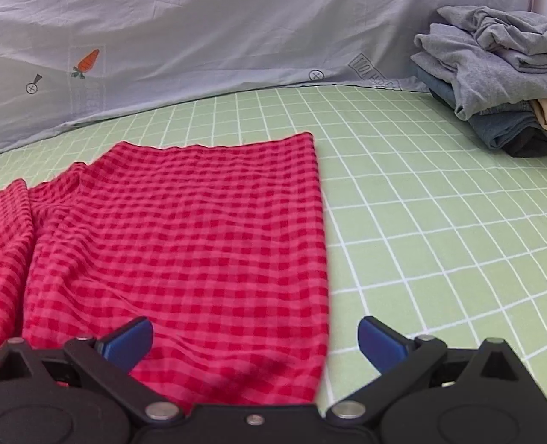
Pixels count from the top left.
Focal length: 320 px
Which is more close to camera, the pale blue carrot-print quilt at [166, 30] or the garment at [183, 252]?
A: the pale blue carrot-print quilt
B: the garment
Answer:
B
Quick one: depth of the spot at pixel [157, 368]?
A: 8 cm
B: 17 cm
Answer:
B
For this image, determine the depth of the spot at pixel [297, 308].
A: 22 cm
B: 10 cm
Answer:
A
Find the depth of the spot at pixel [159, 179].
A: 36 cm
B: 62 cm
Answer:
A
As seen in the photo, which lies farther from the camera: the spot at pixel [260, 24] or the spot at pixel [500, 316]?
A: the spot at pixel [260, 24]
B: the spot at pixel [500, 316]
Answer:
A
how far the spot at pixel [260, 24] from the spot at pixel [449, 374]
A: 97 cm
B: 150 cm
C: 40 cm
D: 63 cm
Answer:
D
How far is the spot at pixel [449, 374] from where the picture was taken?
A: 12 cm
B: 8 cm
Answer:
B
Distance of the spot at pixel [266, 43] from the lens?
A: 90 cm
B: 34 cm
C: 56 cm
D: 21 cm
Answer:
C
